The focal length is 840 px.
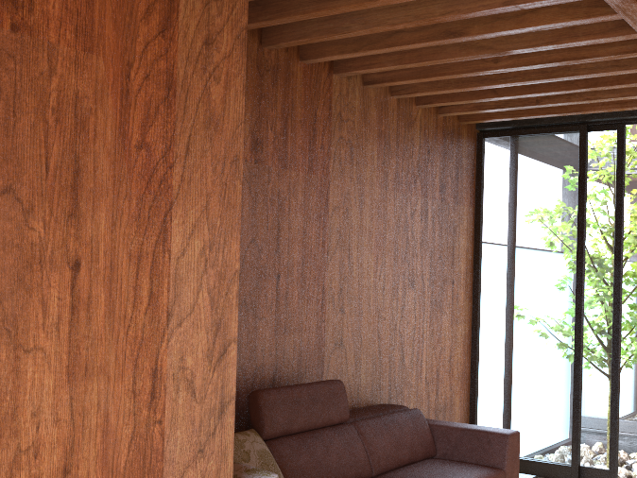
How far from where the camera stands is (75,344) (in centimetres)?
205

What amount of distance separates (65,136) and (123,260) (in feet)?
1.11

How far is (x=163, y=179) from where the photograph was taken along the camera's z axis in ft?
7.48

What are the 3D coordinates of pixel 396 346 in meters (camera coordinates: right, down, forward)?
(0.45, 0.62, 4.82)

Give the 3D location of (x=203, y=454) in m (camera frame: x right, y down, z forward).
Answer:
(-0.32, 0.61, 2.39)

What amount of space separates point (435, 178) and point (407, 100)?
1.79 feet

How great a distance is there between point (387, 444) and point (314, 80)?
1835 millimetres

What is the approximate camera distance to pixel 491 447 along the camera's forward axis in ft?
13.9

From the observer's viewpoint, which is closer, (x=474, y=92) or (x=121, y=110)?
(x=121, y=110)

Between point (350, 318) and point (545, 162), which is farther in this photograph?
point (545, 162)

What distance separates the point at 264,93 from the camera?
12.8ft

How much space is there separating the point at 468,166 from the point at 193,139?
3471 millimetres

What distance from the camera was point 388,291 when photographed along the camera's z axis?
4.76 metres

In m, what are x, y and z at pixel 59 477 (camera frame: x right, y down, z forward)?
(-0.61, 0.56, 2.01)

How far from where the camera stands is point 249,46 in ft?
12.5

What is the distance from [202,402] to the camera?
94.0 inches

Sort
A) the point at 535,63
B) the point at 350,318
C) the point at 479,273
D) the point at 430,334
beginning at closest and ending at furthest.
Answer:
the point at 535,63 → the point at 350,318 → the point at 430,334 → the point at 479,273

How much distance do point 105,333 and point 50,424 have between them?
253 mm

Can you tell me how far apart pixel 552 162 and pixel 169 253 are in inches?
143

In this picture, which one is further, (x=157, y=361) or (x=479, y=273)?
(x=479, y=273)

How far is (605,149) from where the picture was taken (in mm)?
5184

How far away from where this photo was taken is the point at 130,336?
7.17ft

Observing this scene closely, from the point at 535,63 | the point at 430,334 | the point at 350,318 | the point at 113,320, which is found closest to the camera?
the point at 113,320
